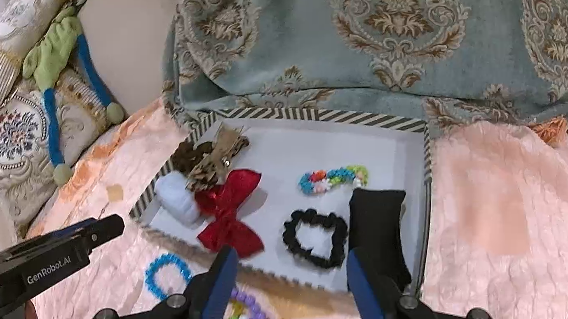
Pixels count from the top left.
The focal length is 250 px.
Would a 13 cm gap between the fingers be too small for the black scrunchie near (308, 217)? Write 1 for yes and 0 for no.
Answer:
0
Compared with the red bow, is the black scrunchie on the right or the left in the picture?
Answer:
right
